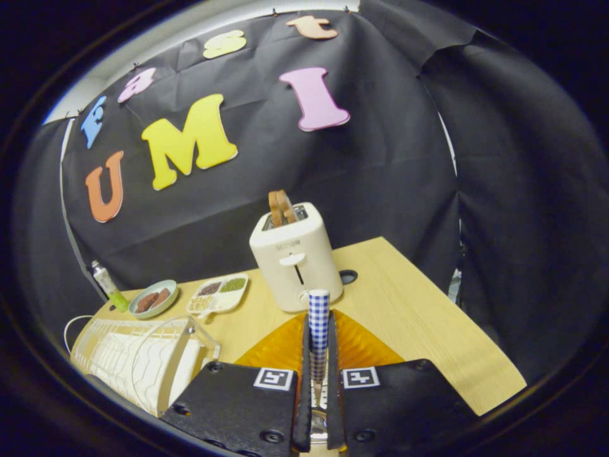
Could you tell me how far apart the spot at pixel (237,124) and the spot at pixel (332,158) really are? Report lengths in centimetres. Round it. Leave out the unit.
33

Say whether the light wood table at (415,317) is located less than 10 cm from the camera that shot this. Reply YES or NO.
NO

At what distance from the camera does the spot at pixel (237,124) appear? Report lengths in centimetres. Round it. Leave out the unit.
55

